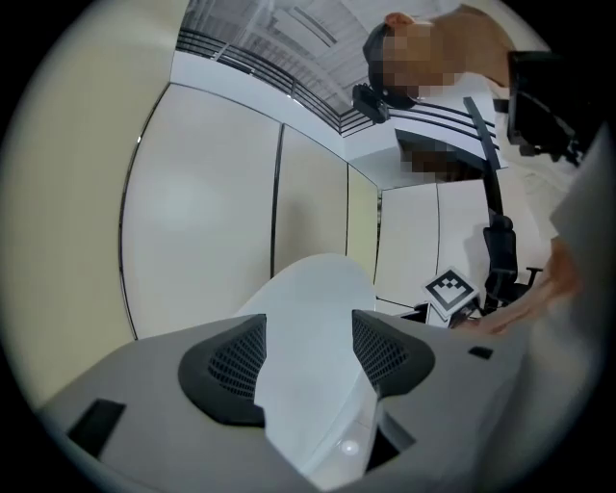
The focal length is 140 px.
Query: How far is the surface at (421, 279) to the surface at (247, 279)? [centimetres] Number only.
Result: 207.0
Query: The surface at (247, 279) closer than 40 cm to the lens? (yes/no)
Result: no
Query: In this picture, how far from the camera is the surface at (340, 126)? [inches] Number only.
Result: 106.1
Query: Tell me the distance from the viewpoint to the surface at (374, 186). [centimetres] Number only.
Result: 206.0
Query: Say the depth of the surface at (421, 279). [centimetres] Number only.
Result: 164.6
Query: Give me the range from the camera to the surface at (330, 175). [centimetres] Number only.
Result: 135.9
